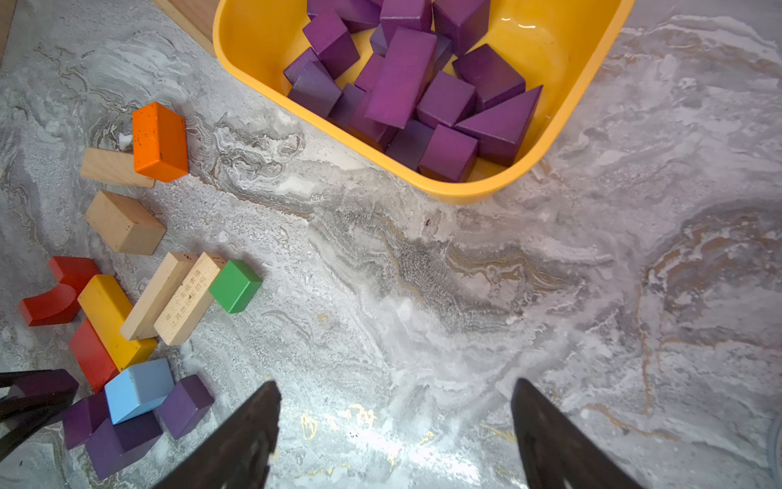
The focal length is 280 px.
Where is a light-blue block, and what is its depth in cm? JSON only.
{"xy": [137, 391], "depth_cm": 21.2}
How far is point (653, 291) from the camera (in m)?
0.167
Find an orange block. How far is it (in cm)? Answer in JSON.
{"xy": [159, 126], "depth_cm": 25.2}
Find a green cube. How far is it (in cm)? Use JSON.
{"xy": [234, 287], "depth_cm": 22.1}
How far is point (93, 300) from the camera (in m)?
0.255
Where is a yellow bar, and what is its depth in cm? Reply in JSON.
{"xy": [107, 306], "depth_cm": 25.0}
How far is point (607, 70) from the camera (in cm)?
19.2
